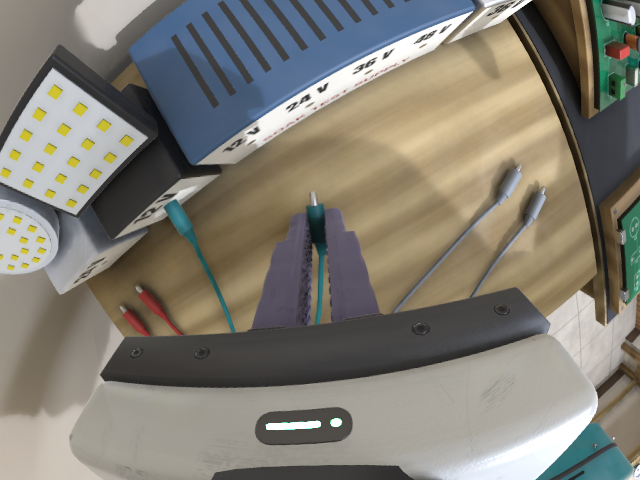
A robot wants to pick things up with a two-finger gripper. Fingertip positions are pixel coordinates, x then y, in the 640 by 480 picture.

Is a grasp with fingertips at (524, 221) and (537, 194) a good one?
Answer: No

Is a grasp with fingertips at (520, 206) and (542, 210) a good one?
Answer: Yes

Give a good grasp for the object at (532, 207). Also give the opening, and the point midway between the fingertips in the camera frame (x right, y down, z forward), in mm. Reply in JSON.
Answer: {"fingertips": [[501, 232], [517, 247]], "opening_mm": 28, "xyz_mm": [184, 0, 248]}

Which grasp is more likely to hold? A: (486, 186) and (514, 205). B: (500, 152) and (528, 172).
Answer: A

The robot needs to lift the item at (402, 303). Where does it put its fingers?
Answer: [[485, 183], [506, 211]]

